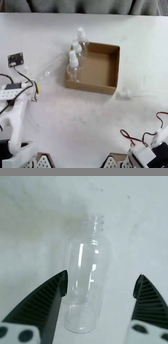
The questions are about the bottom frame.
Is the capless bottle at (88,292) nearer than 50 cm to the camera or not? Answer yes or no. Yes.
